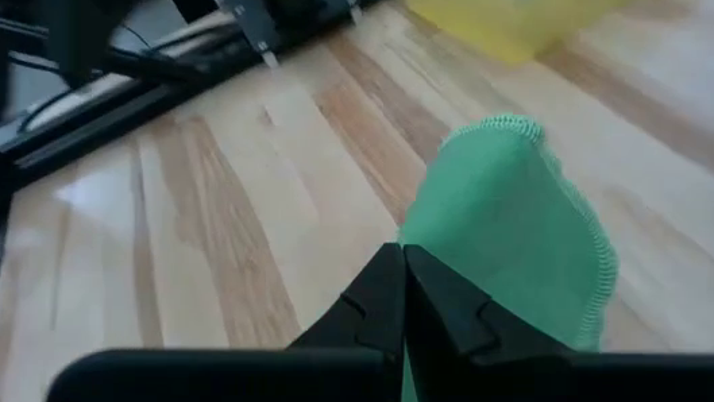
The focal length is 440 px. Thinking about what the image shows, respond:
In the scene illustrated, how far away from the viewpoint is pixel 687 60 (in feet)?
1.040

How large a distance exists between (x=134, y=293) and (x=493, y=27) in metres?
0.355

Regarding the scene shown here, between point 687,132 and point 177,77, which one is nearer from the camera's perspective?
point 687,132

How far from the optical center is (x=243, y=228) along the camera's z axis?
34.3cm

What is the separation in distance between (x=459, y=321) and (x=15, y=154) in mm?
565

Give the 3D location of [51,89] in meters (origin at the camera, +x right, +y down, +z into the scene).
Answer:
(-0.395, -0.144, 0.563)

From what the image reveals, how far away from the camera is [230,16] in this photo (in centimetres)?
55.3

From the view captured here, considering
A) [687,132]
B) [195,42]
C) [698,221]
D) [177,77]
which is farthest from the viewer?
[195,42]

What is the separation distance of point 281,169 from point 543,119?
0.212 meters

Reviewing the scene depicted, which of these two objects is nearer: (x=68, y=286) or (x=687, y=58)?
(x=687, y=58)

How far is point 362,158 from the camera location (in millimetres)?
353

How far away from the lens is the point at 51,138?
1.592 ft

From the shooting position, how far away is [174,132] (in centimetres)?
45.1

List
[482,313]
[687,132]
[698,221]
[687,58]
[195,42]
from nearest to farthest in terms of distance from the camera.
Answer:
[482,313]
[698,221]
[687,132]
[687,58]
[195,42]

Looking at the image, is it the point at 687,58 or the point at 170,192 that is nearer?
the point at 687,58

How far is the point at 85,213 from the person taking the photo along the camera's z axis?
41.1 cm

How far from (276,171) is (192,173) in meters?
0.088

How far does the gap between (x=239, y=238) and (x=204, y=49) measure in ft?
0.887

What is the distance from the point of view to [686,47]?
1.065 ft

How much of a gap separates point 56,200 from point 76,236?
73 mm

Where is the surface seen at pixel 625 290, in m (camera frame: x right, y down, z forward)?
(0.146, 0.049, 0.236)

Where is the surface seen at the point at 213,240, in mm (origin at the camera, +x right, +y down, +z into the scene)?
(-112, 31, 345)

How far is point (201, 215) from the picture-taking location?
1.200 feet
